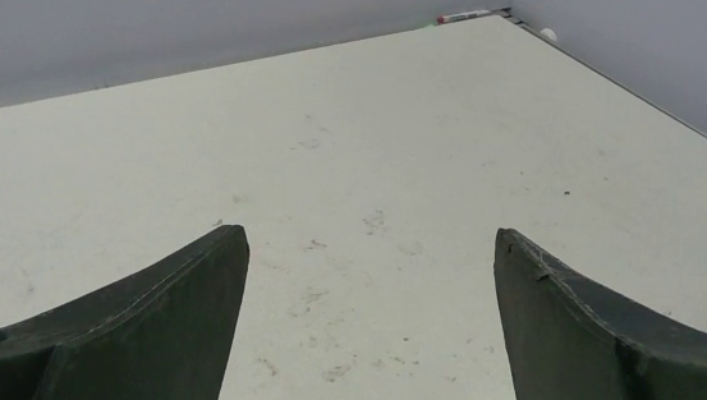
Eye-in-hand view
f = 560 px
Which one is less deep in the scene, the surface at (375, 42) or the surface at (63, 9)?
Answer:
the surface at (63, 9)
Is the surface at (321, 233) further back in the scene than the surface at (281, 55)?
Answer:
no
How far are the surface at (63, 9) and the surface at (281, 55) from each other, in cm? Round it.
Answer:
around 28 centimetres
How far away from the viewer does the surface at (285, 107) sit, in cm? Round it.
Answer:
around 70 centimetres
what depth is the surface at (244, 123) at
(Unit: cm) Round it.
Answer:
around 67 centimetres
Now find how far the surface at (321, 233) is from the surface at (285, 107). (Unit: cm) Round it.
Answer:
around 22 centimetres
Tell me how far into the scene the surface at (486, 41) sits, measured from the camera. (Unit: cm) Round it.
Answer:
around 91 centimetres
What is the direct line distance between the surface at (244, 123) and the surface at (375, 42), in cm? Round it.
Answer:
around 30 centimetres
